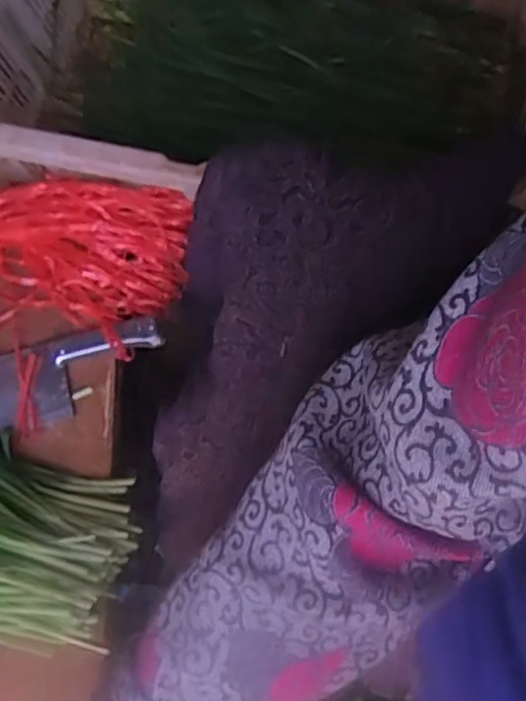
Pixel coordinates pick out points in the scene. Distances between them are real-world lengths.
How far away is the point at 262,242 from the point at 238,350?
73 millimetres

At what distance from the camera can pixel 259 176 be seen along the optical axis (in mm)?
446

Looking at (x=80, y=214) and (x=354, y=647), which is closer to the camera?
(x=354, y=647)

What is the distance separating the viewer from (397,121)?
2.685 ft

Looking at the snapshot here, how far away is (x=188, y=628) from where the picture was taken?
0.981 feet

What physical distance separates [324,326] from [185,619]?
0.19 meters

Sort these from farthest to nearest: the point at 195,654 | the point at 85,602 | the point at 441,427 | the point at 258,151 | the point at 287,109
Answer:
the point at 287,109 → the point at 85,602 → the point at 258,151 → the point at 195,654 → the point at 441,427

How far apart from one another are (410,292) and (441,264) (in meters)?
0.03

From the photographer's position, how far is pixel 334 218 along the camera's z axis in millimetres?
419

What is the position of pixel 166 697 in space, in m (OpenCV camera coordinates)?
(-0.044, 0.166, 0.297)

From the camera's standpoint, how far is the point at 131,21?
1.00 m

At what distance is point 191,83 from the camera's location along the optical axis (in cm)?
92.0

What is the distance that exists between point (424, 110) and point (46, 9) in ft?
1.72

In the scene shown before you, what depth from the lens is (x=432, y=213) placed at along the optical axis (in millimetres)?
417

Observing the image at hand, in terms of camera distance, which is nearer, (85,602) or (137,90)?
(85,602)

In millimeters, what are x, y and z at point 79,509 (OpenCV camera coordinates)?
(-158, 146, 588)

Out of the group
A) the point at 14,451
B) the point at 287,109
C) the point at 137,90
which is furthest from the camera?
the point at 137,90

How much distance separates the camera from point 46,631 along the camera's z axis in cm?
53.5

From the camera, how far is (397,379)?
24.3 centimetres

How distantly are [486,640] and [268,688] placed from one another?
128mm

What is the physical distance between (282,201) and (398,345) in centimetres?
17.8

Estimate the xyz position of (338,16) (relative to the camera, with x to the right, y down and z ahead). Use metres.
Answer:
(0.109, -0.434, 0.878)

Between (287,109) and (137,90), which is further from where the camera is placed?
(137,90)
